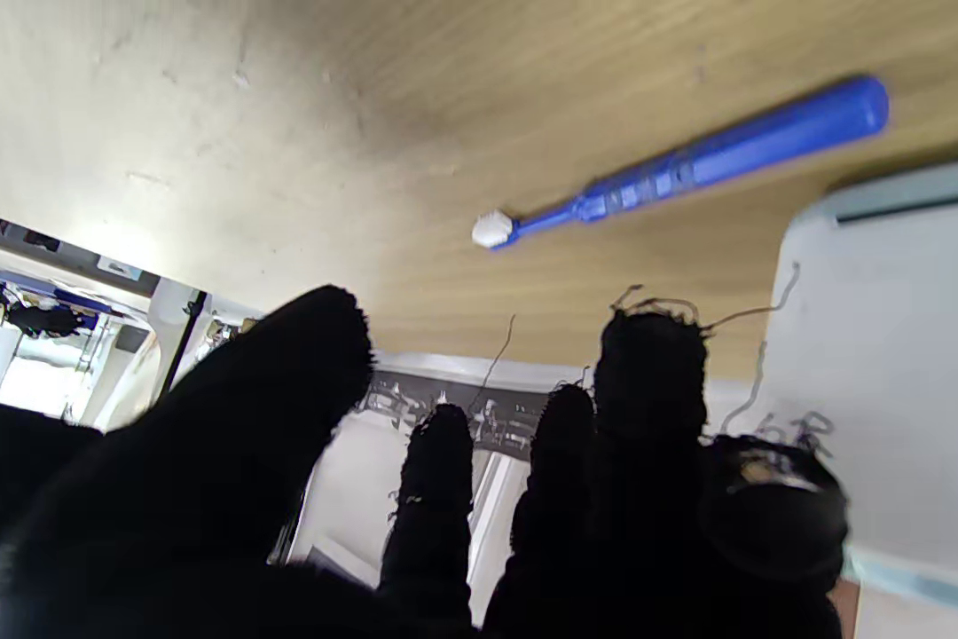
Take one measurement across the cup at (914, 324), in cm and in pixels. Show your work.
Real size ≈ 11.6 cm
Opposite edges: (914, 170), (914, 597)
Size in pixels = 597 − 170 = 427 px
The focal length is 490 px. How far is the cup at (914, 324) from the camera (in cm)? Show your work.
Depth = focal length × real size ÷ size in pixels = 490 × 11.6 ÷ 427 = 13.3 cm
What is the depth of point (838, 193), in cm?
15.9
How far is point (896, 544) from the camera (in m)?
0.113
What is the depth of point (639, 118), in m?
0.158
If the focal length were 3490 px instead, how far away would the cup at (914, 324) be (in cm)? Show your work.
Depth = focal length × real size ÷ size in pixels = 3490 × 11.6 ÷ 427 = 94.8 cm
